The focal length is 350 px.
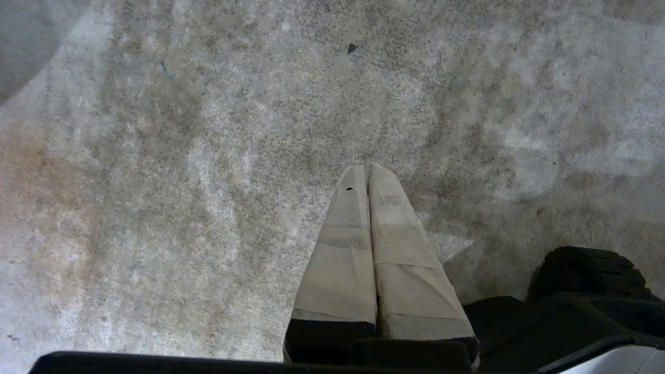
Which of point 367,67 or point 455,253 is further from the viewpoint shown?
point 455,253

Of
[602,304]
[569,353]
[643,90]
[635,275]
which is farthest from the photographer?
[643,90]

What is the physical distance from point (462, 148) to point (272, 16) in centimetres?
30.8

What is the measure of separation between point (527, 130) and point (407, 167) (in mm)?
169

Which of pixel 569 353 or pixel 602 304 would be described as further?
pixel 602 304

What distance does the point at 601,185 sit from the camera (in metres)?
0.49

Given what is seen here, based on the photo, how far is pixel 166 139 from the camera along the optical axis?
1.590ft

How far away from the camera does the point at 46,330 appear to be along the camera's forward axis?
570 millimetres

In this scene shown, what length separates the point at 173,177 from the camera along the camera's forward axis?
0.50m

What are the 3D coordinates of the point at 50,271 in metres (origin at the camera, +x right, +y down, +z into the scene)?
(-0.447, 0.133, 0.542)

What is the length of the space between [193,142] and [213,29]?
0.15 metres

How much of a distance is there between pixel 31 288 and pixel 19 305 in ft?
0.14

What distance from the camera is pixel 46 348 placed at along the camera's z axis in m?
0.58

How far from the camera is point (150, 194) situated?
1.655 feet

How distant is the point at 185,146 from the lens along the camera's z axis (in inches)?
19.14

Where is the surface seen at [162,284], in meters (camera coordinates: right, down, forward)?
(-0.268, 0.154, 0.539)

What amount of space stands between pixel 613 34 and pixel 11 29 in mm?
777

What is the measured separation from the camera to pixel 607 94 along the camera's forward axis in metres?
0.46

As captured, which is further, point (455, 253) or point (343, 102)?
point (455, 253)

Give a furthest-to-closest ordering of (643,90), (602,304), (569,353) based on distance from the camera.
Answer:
(643,90) → (602,304) → (569,353)

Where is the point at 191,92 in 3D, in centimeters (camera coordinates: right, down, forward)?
(-19.1, -12.8, 46.9)

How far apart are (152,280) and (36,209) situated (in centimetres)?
20.0

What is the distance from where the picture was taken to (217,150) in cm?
48.7
